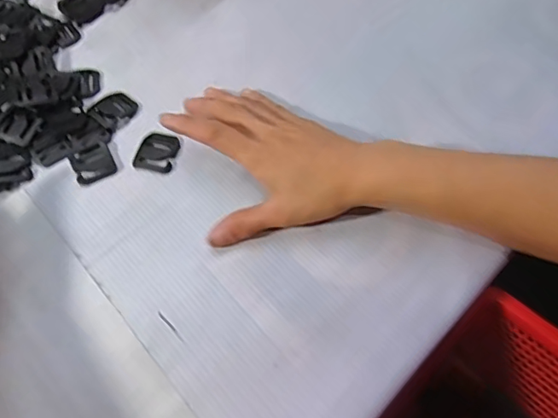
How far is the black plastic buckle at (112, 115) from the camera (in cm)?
41.3
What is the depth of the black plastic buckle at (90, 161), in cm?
39.2
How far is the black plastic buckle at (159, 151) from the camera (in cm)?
39.5
